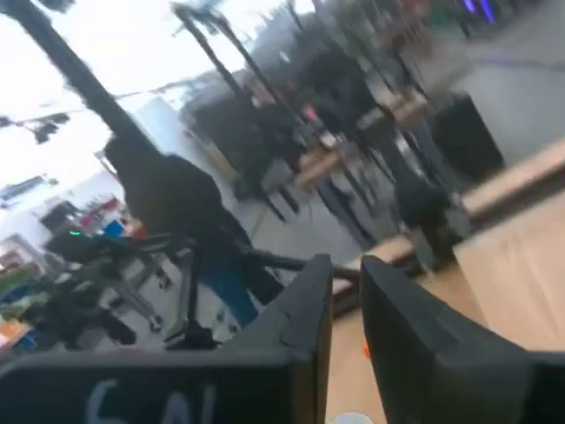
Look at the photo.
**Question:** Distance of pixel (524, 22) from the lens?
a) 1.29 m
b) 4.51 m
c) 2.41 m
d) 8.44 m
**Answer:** b)

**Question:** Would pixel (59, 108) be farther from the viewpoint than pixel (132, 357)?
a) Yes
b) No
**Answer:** a)

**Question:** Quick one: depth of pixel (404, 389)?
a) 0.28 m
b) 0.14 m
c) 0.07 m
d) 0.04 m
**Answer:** c)

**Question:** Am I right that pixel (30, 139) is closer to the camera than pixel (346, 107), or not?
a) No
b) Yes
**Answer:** a)

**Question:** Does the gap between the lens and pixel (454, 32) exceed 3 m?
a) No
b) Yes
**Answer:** b)

